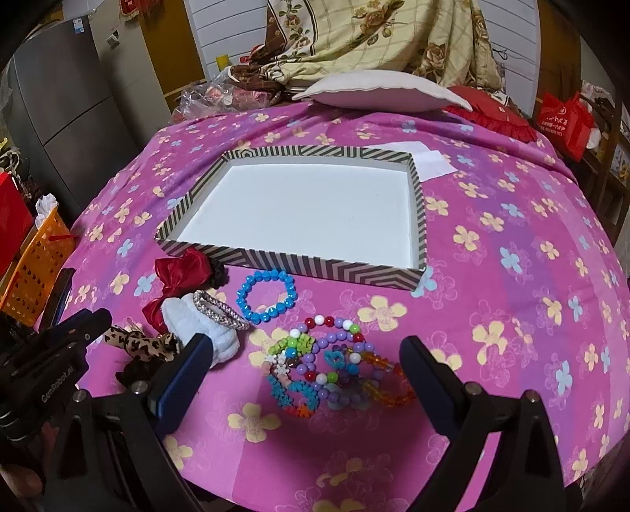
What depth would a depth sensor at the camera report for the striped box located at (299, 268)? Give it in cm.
The striped box located at (299, 268) sits about 24.2 centimeters away.
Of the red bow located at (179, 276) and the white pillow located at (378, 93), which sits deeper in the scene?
That would be the white pillow.
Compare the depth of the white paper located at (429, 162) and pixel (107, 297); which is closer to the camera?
The closer one is pixel (107, 297).
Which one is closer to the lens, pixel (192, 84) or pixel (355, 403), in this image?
The closer one is pixel (355, 403).
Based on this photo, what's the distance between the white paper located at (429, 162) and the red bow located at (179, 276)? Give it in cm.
Somewhere around 42.5 centimeters.
